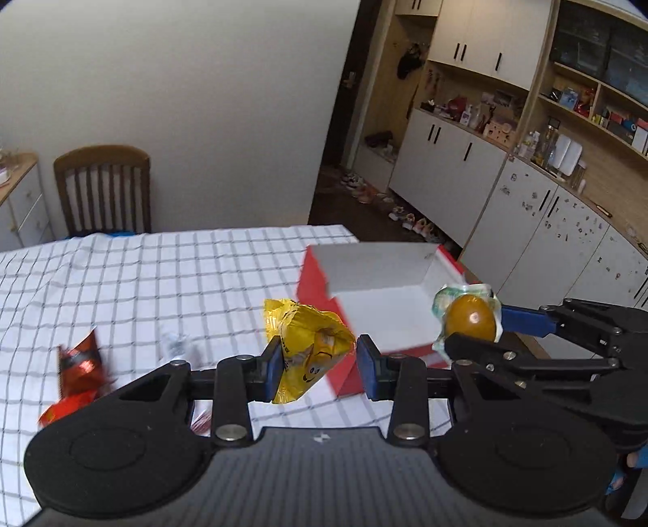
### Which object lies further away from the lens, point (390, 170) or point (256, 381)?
point (390, 170)

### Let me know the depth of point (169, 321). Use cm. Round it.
38 cm

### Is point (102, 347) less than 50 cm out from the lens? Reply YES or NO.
YES

